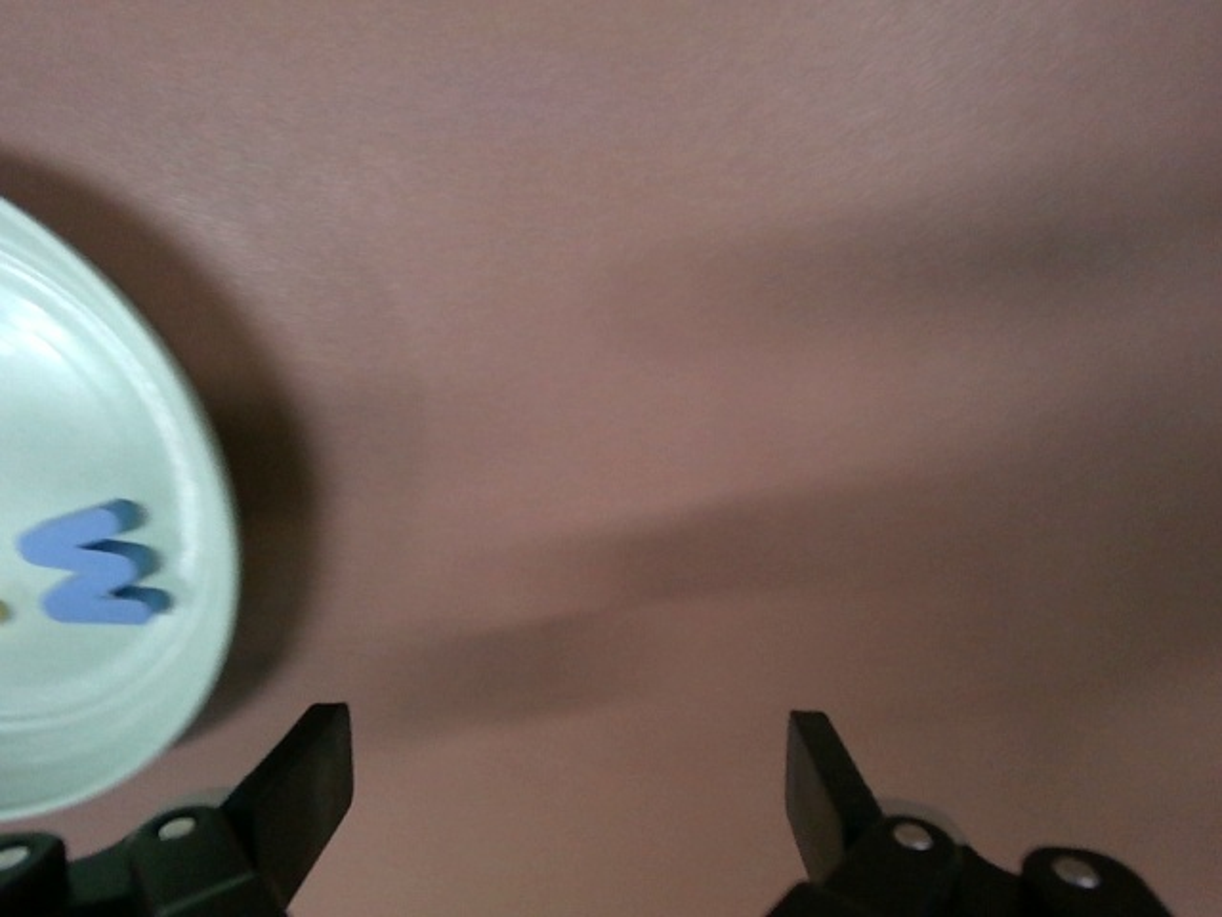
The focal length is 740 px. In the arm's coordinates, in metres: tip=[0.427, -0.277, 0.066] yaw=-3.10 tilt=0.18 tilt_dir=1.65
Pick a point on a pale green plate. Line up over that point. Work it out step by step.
Pale green plate: at (104, 421)
Spot straight below the gripper: (582, 601)
Error right in the image: about -0.134 m
Error up in the image: about 0.064 m
Image right, in the arm's axes = (cos(yaw), sin(yaw)) = (cos(-3.10), sin(-3.10)) = (-0.999, -0.042)
Image up, in the arm's axes = (-sin(yaw), cos(yaw)) = (0.042, -0.999)
Move = error right * image right + error up * image up = -0.134 * (-0.999, -0.042) + 0.064 * (0.042, -0.999) = (0.137, -0.058) m
Goal = tip + move = (0.427, -0.277) + (0.137, -0.058) = (0.564, -0.335) m
Length of the move = sqrt(0.137^2 + (-0.058)^2) = 0.149 m
Lined up already (within 0.02 m)? 0.149 >= 0.02, so no
